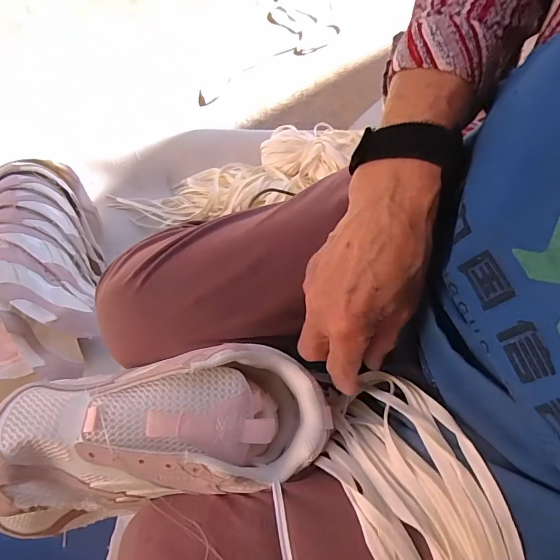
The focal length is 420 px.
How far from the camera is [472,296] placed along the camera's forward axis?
235 millimetres

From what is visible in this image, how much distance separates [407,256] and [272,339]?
5.05 inches

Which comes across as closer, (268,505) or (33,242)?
(268,505)

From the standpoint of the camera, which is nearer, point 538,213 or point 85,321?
point 538,213

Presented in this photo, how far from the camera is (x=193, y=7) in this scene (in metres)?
1.037

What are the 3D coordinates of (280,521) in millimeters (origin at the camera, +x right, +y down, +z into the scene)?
(0, 152, 261)

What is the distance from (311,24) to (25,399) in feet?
3.280

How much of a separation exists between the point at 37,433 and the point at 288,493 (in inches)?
6.33

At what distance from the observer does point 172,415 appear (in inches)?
10.43

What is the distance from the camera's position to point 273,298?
12.14 inches

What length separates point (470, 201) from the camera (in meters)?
0.229

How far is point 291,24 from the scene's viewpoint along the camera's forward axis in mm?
1001

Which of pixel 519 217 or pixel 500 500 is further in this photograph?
pixel 500 500

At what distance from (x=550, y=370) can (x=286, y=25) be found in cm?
102.1

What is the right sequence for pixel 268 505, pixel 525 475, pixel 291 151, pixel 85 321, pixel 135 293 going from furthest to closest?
pixel 291 151, pixel 85 321, pixel 135 293, pixel 268 505, pixel 525 475

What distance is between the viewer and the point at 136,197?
0.809 m

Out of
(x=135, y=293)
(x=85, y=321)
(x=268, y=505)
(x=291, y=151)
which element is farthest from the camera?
(x=291, y=151)

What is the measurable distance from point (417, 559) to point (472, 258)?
179 millimetres

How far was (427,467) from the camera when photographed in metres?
0.258

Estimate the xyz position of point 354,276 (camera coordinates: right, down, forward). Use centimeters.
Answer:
(4.3, -0.2, 24.6)

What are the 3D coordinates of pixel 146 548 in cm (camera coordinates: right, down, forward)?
(-8.5, 17.1, 26.3)

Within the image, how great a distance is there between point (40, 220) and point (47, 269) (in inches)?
3.42

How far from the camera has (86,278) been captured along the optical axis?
660mm
